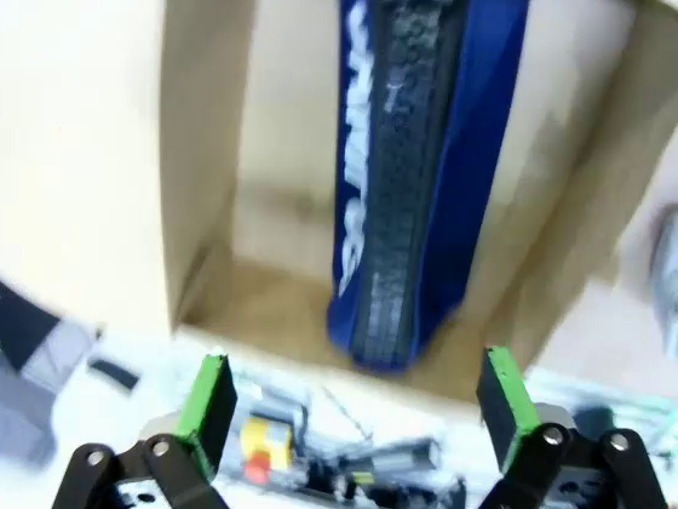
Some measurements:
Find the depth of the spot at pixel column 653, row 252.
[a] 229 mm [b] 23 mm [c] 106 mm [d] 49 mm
[a]
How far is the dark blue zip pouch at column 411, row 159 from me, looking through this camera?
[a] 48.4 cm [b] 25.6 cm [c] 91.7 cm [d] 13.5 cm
[d]
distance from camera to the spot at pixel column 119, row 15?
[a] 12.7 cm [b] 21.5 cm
[a]
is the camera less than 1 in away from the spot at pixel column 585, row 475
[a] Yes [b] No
[b]
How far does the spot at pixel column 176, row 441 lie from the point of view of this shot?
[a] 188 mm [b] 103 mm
[b]
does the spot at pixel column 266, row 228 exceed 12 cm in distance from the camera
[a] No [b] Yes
[b]
